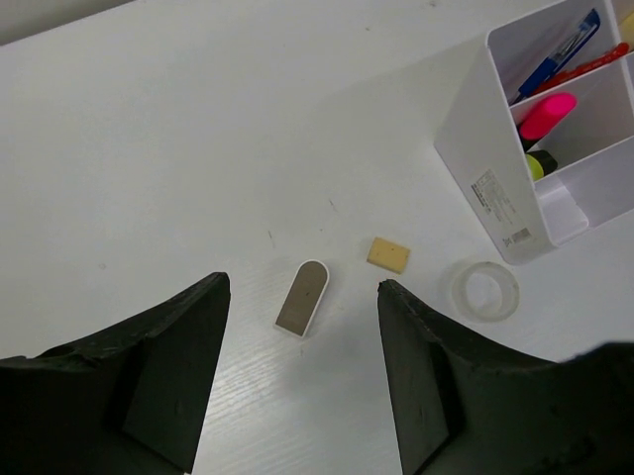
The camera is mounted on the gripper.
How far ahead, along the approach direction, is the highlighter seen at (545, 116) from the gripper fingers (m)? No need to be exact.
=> 0.16 m
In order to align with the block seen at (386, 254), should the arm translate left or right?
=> right
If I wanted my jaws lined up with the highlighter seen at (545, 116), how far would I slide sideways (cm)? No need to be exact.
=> right by 17 cm
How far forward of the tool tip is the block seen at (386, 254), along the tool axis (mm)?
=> 123 mm
